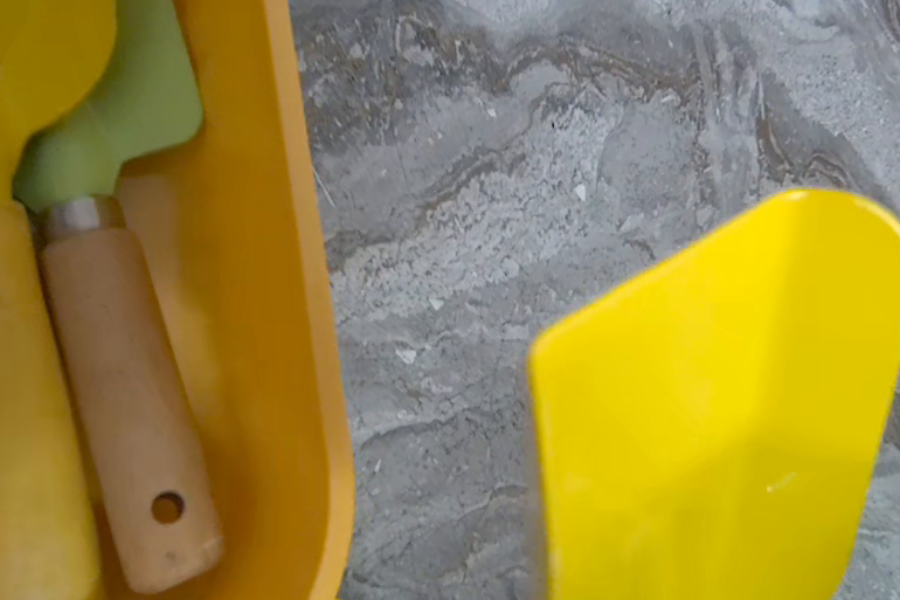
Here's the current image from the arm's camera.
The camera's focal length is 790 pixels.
If this photo were mirrored left to right, would the wooden handle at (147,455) end up on the left half?
=> no
If only the left half of the picture were kept, would the wooden handle be cropped out?
=> no
